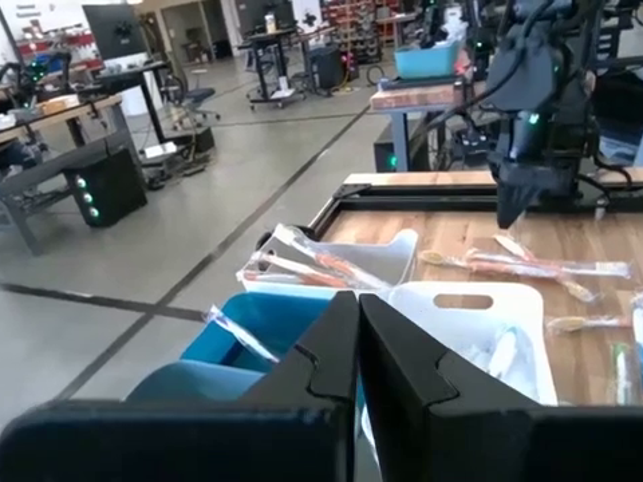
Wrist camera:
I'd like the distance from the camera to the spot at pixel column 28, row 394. 69.0 inches.
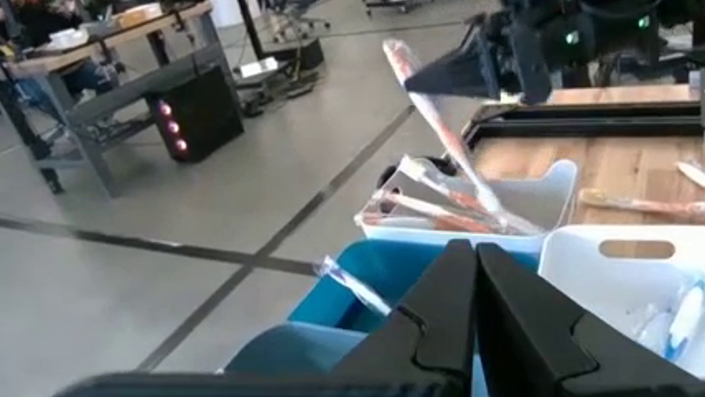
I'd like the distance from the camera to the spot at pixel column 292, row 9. 216.3 inches.
